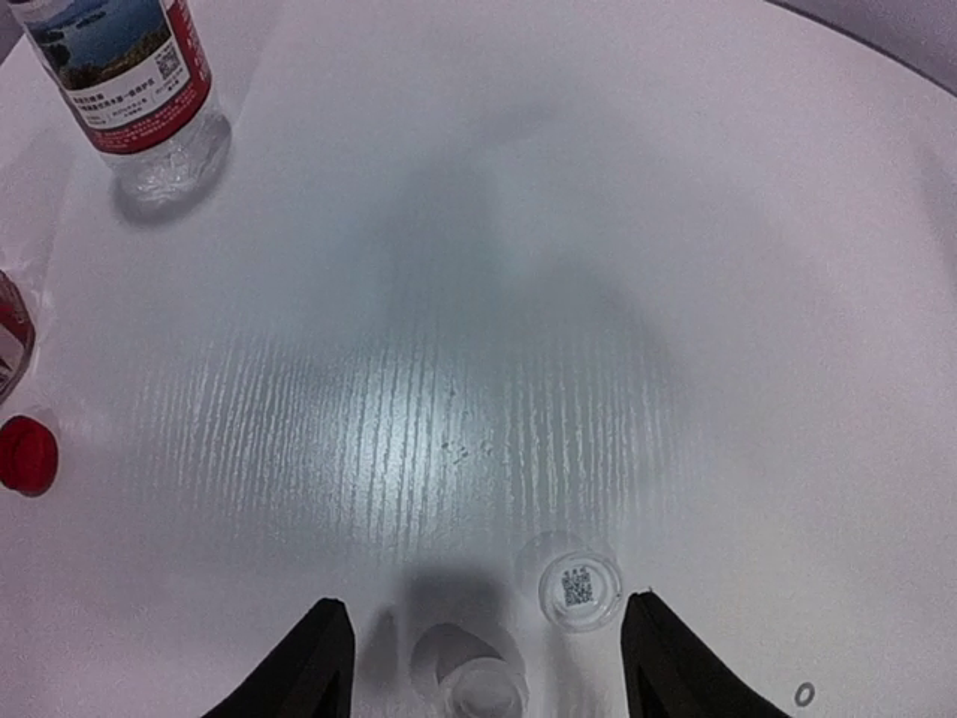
Input: Is advancing the gripper 250 millimeters enough to take its fingertips past the label? Answer in JSON.
Output: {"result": true}
Input: Is the red cap seen at [27, 445] located at a straight-line distance greater than 120 millimeters from the gripper's fingertips? Answer in JSON.
Output: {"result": true}
Input: Would the label be to the right of the fingers in this picture? Answer in JSON.
Output: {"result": false}
Input: Starting at the red cap seen at [27, 445] in the picture, would you move down or up to reach the label? Answer in JSON.
Output: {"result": "up"}
